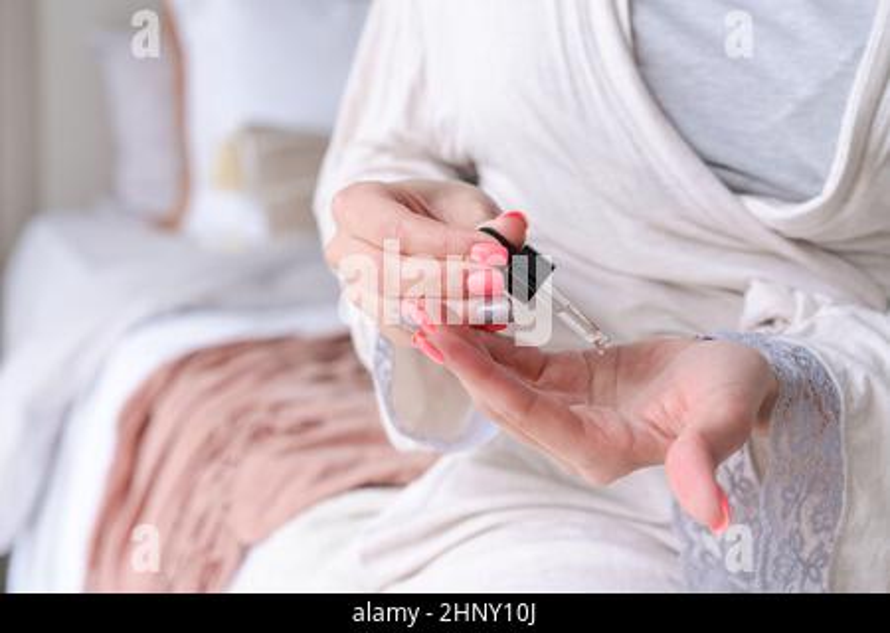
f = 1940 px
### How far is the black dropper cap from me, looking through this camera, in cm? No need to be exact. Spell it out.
ninety-two centimetres

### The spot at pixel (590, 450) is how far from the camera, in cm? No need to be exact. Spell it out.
ninety centimetres

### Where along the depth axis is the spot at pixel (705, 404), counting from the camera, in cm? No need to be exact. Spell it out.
eighty-eight centimetres

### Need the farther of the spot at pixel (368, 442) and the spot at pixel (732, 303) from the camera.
the spot at pixel (368, 442)

